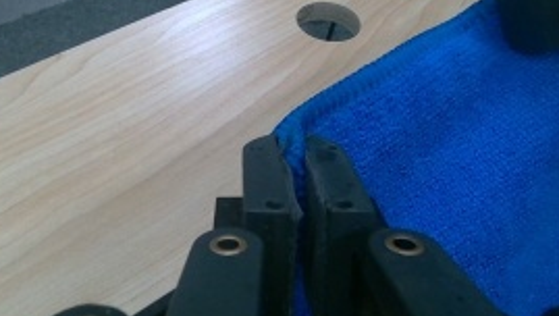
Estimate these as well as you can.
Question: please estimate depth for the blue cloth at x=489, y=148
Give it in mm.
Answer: 134 mm

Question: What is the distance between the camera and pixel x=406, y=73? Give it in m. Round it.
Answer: 0.12 m

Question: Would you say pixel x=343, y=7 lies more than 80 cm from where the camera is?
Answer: no

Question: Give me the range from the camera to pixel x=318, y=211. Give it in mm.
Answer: 80 mm

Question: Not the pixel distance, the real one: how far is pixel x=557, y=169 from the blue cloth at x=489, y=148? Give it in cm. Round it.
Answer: 4 cm

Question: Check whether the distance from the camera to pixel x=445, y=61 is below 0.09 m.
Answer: no

